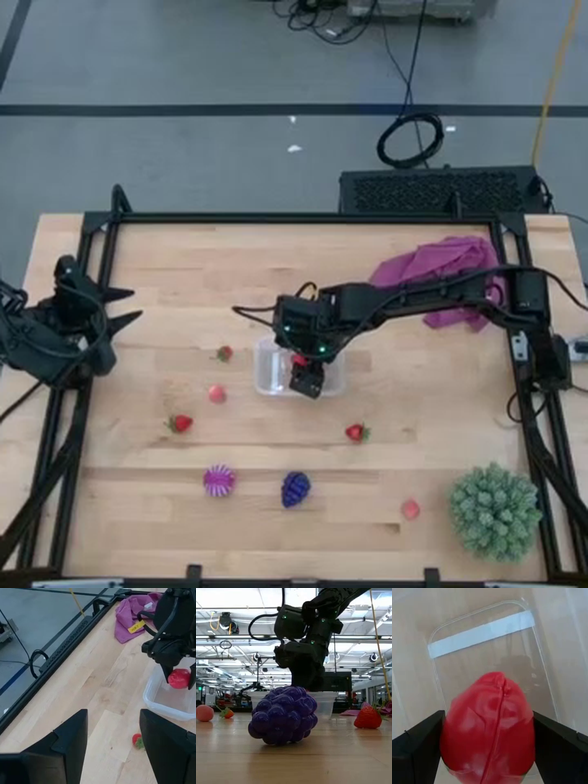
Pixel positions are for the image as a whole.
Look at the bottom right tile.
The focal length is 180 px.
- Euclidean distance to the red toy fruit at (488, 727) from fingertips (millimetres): 36
